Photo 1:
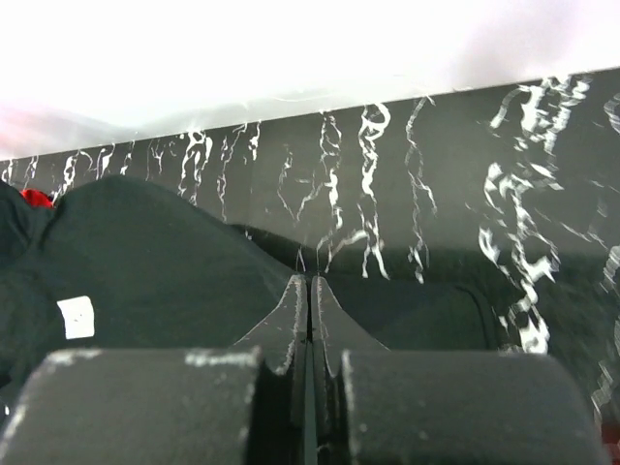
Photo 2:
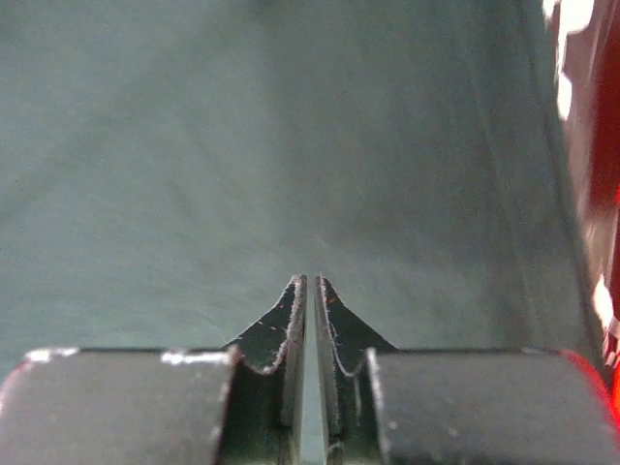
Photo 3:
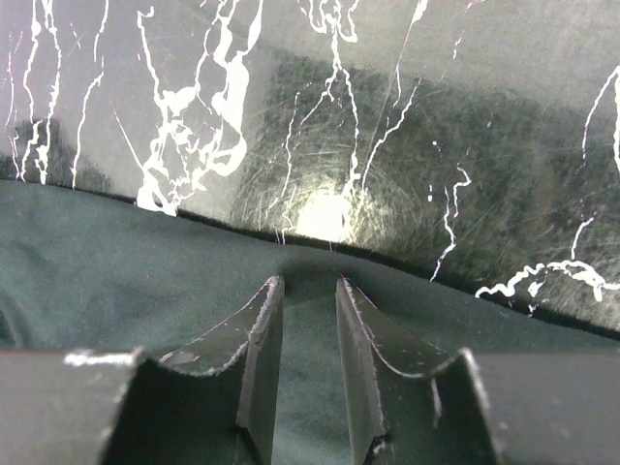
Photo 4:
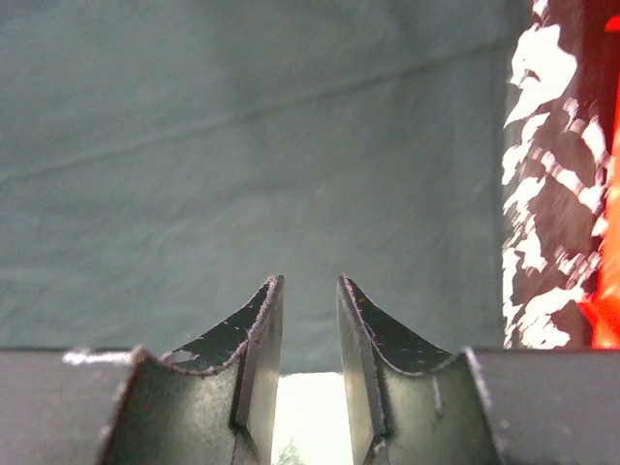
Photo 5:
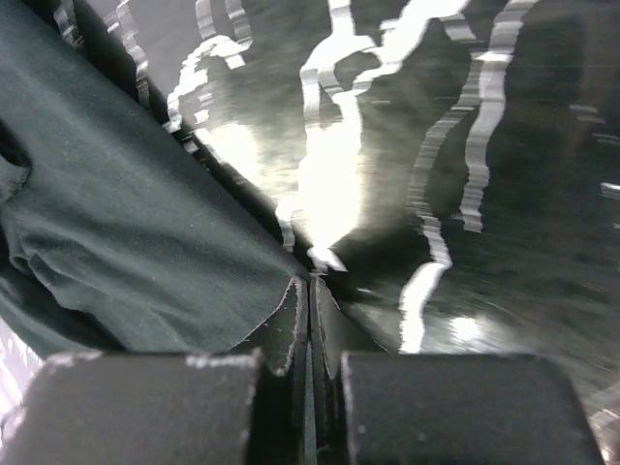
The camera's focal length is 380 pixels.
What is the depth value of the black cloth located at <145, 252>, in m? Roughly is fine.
0.18 meters
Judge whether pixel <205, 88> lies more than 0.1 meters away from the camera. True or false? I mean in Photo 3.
true
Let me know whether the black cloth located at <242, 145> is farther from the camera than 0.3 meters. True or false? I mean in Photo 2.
false
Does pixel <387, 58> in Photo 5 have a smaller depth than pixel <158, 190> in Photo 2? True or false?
true
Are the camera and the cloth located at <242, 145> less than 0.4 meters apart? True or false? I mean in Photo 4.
true
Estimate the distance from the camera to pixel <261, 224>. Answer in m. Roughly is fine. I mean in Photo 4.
0.24 meters
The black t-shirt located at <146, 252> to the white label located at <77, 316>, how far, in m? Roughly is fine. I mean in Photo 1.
0.14 meters
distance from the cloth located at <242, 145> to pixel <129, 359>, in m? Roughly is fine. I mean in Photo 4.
0.20 meters
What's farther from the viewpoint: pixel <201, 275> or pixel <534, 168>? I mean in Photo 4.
pixel <201, 275>
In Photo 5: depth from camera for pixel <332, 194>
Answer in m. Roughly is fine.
0.13 meters
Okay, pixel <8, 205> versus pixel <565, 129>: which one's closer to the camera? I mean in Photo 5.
pixel <565, 129>
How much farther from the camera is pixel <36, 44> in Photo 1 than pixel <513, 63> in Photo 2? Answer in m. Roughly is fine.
0.18 meters
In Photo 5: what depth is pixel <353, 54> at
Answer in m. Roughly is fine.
0.11 meters
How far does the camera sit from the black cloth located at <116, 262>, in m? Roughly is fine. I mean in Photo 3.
0.20 meters
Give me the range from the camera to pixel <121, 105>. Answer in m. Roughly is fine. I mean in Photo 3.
0.19 meters
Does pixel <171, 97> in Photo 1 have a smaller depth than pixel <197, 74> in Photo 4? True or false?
false
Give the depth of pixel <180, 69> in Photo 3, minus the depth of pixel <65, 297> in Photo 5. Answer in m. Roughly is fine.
-0.05 meters
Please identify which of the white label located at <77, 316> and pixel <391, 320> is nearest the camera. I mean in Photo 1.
pixel <391, 320>
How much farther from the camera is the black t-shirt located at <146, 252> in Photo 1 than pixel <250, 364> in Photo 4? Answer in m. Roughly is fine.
0.36 meters
